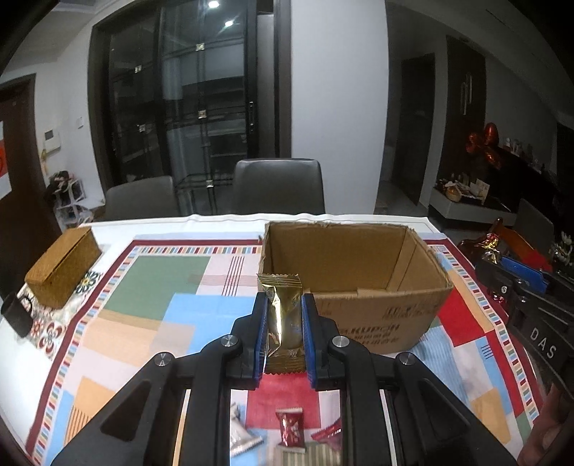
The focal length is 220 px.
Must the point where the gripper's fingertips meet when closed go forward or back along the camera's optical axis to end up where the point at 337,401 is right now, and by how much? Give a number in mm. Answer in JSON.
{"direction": "forward", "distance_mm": 104}

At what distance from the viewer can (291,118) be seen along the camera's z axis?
1.131 metres

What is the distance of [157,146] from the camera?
4.344 feet

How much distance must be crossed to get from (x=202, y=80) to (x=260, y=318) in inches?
60.86

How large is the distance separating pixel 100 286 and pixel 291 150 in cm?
119.4

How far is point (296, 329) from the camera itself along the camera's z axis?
0.105 meters

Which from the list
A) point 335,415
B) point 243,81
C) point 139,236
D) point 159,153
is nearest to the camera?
point 335,415

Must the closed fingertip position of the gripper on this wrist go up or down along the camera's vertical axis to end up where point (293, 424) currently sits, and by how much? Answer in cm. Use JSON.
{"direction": "down", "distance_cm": 17.9}

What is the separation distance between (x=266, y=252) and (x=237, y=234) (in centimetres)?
32.4

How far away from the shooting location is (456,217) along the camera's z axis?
1805mm

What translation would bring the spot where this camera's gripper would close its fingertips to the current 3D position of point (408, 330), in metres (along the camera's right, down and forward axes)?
(0.163, 0.079, 0.110)

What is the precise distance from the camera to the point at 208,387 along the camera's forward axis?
5.1 cm

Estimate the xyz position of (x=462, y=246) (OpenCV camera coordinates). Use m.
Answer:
(0.660, 0.011, 0.620)

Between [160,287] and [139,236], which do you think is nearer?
[160,287]

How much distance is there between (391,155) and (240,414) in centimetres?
371.5

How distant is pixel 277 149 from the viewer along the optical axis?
50.86 inches

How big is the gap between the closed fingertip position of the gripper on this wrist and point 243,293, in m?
0.294

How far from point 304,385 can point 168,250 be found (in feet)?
1.512

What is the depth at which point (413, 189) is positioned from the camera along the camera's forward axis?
2589mm

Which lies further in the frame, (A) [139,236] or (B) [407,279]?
(A) [139,236]

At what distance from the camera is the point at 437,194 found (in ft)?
6.488

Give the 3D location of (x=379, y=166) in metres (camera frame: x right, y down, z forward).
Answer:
(0.619, -0.502, 1.279)

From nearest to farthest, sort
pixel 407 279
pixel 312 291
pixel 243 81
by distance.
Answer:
pixel 407 279 < pixel 312 291 < pixel 243 81

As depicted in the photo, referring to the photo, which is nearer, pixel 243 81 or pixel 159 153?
pixel 243 81

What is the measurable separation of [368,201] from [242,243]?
3.789 ft

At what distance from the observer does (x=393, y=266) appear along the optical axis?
1.183 feet

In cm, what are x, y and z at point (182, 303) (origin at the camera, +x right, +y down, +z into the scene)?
(-19.4, 11.4, 37.8)
